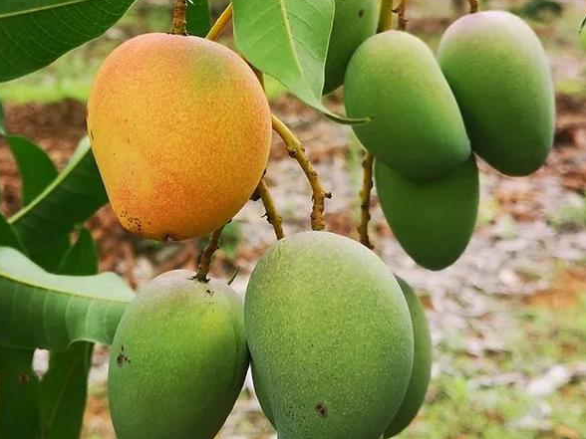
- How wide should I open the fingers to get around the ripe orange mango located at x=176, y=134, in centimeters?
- about 9.2 cm
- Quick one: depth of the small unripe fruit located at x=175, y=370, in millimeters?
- about 608 mm
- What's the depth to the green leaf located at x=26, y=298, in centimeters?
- about 72.4 cm
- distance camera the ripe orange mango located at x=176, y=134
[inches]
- about 21.5 in
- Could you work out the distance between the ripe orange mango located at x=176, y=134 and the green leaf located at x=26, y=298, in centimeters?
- about 22.3 cm
